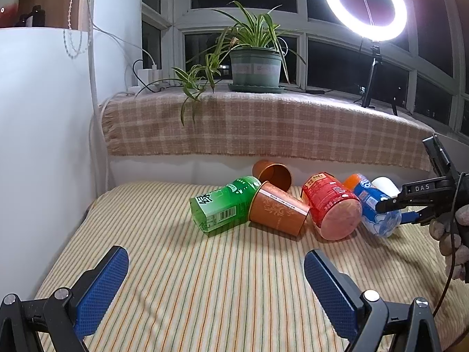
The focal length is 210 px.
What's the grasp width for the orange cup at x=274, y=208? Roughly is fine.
2 inches
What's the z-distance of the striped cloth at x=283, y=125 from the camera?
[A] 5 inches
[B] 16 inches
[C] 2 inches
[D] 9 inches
[B] 16 inches
